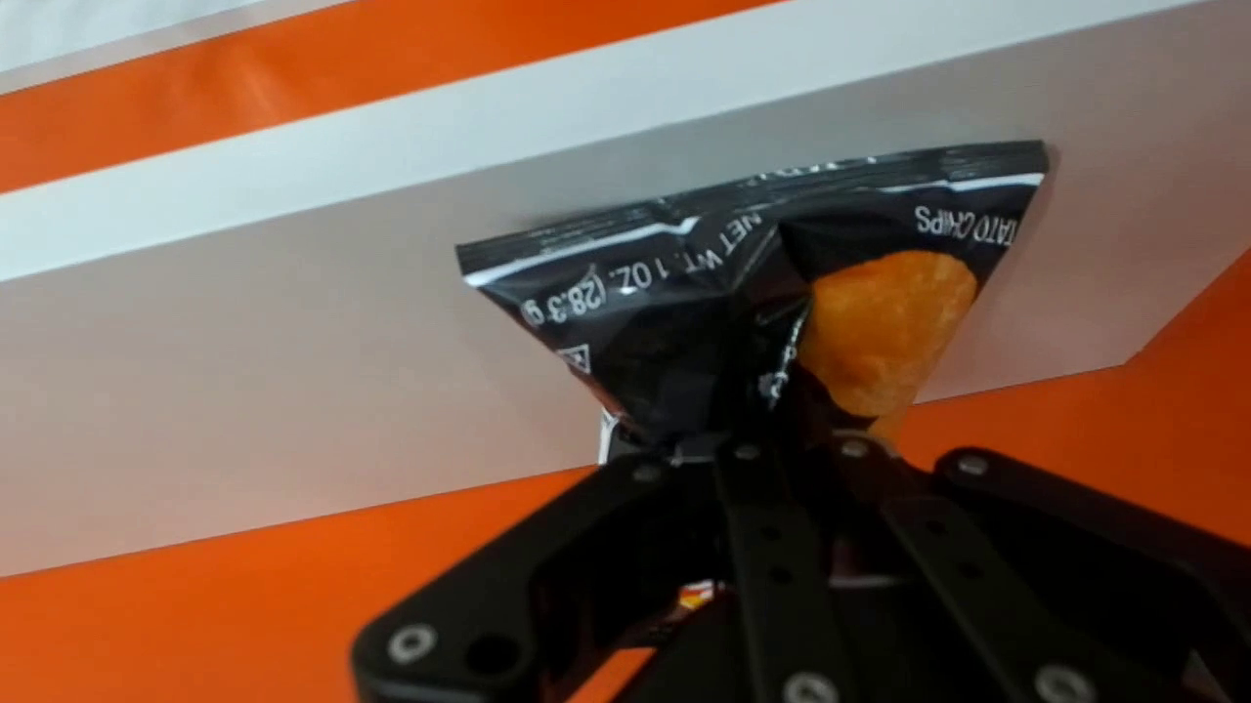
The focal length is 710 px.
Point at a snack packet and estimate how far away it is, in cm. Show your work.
Pixel: (818, 265)
Opposite edges: (748, 178), (777, 399)
Span in the image = √((777 - 748)² + (399 - 178)²) = 223 px
Real span ≈ 4.6 cm
Depth = focal length · real span / span in the image = 710 · 4.6 / 223 = 14.6 cm
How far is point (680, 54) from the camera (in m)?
0.136
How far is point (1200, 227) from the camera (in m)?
0.200
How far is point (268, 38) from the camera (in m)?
0.540
